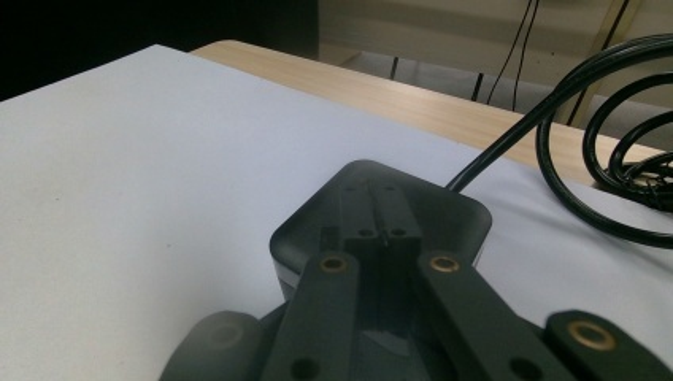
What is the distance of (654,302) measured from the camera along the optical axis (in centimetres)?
14.9

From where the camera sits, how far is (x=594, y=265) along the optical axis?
0.537ft

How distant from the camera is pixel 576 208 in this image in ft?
0.605

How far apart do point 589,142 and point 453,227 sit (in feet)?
0.551

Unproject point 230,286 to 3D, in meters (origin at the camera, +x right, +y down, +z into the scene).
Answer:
(-0.051, 0.047, 0.167)

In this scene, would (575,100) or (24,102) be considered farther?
(575,100)

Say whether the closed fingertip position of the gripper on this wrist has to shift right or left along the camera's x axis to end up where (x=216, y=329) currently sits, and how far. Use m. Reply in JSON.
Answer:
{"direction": "left", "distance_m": 0.028}

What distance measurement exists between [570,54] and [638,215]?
115.2 centimetres

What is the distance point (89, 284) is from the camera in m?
0.172

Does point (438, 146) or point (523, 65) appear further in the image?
point (523, 65)

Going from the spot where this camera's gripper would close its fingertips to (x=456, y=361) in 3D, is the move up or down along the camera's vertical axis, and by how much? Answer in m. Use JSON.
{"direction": "down", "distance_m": 0.019}

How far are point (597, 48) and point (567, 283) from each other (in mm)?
1205

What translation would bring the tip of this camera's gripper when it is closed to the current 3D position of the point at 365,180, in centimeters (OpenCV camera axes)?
(0.1, -1.0, 0.4)

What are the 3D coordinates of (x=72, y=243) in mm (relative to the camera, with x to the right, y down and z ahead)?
(-149, 30, 194)

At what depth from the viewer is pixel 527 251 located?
6.77 inches

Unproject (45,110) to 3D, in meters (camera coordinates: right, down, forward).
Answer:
(-0.269, -0.074, 0.317)

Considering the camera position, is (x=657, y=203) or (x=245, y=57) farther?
(x=245, y=57)

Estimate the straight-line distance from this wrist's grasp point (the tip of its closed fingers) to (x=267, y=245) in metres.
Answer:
0.088

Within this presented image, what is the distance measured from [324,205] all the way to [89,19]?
74.9 cm

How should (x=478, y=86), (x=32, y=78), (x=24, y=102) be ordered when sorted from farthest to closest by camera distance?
(x=478, y=86) > (x=32, y=78) > (x=24, y=102)

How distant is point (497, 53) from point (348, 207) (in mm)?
1318

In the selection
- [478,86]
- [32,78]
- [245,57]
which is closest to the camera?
[245,57]

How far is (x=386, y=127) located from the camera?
0.261m

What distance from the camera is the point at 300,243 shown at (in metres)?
0.105

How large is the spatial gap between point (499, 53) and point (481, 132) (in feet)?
3.578

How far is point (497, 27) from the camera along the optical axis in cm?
114.5

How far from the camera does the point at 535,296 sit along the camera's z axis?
154 mm
